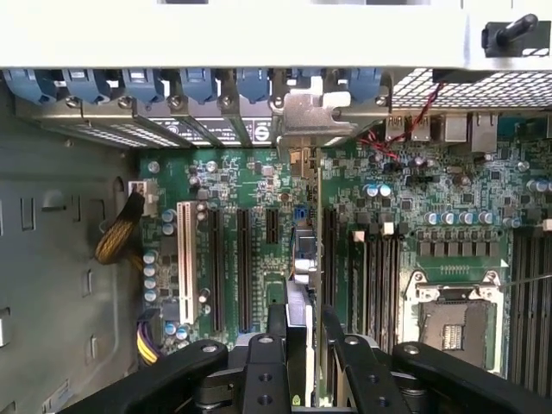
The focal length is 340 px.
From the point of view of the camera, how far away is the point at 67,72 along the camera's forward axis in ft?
0.385

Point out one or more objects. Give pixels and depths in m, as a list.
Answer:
- gpu [304, 260]: 0.149 m
- mobo [225, 177]: 0.244 m

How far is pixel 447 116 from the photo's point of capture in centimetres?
21.5

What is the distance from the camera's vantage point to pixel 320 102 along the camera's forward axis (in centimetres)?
13.2

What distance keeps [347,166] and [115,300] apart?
0.182 metres

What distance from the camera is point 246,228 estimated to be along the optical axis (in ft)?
0.789

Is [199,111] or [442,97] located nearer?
[199,111]

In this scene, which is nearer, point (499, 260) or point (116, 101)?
point (116, 101)

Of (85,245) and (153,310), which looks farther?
(153,310)

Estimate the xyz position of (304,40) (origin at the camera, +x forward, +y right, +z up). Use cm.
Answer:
(9.2, 0.8, 4.6)

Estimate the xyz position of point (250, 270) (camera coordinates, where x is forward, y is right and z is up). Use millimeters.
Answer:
(245, -18, -43)

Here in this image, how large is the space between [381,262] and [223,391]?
0.585 ft

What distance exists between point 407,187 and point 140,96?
192 mm

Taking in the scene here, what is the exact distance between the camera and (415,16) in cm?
9.2

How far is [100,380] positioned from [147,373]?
144mm

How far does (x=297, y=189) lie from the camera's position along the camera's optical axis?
0.806ft

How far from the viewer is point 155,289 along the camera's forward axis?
24.6cm

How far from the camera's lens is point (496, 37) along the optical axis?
0.094m
